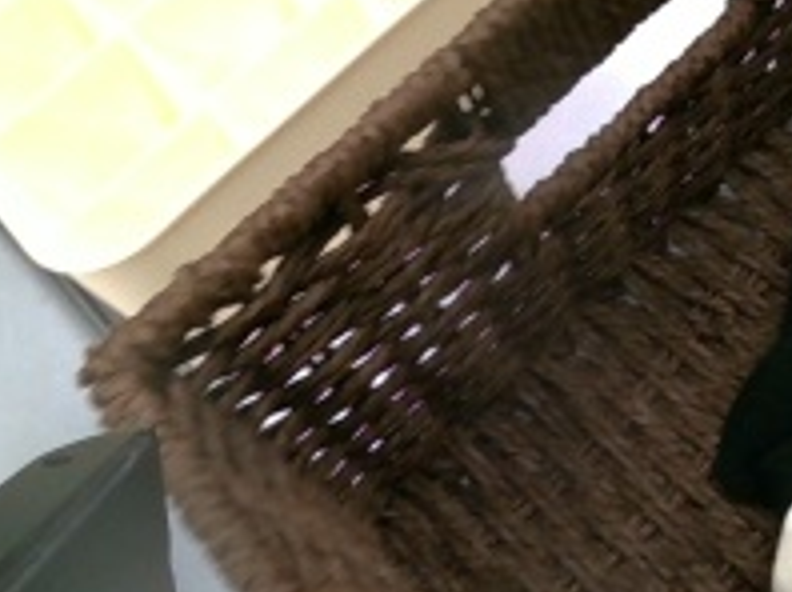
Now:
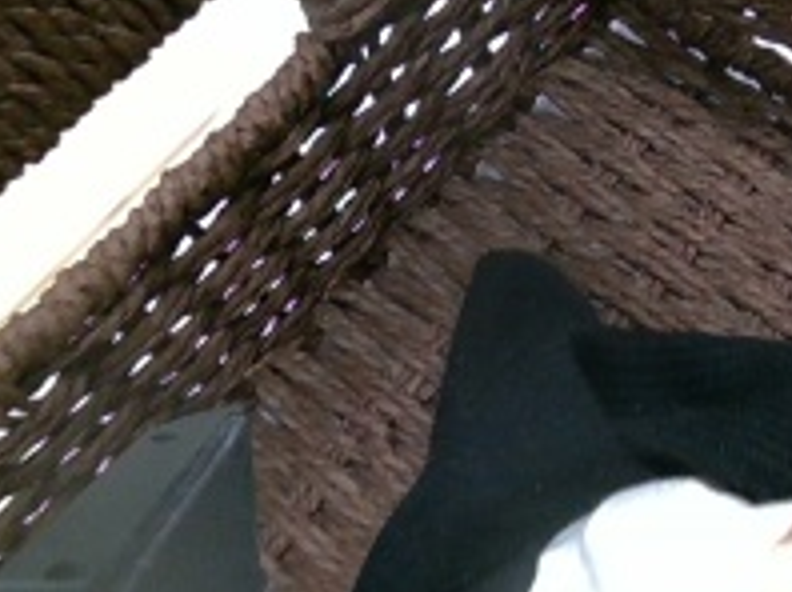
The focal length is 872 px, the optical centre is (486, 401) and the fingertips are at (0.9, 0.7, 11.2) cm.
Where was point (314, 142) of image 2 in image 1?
[720, 79]
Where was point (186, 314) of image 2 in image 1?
[613, 203]
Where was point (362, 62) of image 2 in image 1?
[761, 21]
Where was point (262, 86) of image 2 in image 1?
[705, 31]
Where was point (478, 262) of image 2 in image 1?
out of view
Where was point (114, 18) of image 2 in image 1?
out of view
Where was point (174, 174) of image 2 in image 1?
[649, 87]
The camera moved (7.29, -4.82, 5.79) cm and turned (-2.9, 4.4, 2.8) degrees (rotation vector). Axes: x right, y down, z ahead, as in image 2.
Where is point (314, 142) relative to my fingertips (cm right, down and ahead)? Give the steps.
Same point in image 1: (720, 79)
Lens distortion: small
Without the rotation = (720, 79) rotated by (2.9, -4.4, -2.8) degrees = (637, 24)
Parallax in x = 637 − 314 = 323 px
Pixels from centre = 637 − 486 = 151 px
Depth = (focal length × move right − pixels from centre × move ahead) ÷ parallax = (872 × 7.29 − 151 × 5.79) ÷ 323 = (6356.88 − 874.29) ÷ 323 = 5482.59 ÷ 323 = 17.0 cm
Right of the camera = (x − centre x) × depth ÷ focal length = (314 − 486) × 17.0 ÷ 872 = -3.4 cm
Down from the camera = (y − centre y) × depth ÷ focal length = (142 − 401) × 17.0 ÷ 872 = -5.0 cm
From the fingertips = (right, down, depth) − fingertips = (-3.4, -5.0, 17.0) − (0.9, 0.7, 11.2) = (-4.3, -5.7, 5.8) cm
Would the fingertips close on that exact spot? no
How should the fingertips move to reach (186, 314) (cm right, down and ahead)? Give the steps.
Same point in image 1: (613, 203)
Lens distortion: small
Without the rotation = (613, 203) rotated by (2.9, -4.4, -2.8) degrees = (536, 153)
Parallax in x = 536 − 186 = 350 px
Pixels from centre = 536 − 486 = 50 px
Depth = (focal length × move right − pixels from centre × move ahead) ÷ parallax = (872 × 7.29 − 50 × 5.79) ÷ 350 = (6356.88 − 289.5) ÷ 350 = 6067.38 ÷ 350 = 17.3 cm
Right of the camera = (x − centre x) × depth ÷ focal length = (186 − 486) × 17.3 ÷ 872 = -6.0 cm
Down from the camera = (y − centre y) × depth ÷ focal length = (314 − 401) × 17.3 ÷ 872 = -1.7 cm
From the fingertips = (right, down, depth) − fingertips = (-6.0, -1.7, 17.3) − (0.9, 0.7, 11.2) = (-6.9, -2.4, 6.1) cm
Would the fingertips close on that exact spot? no
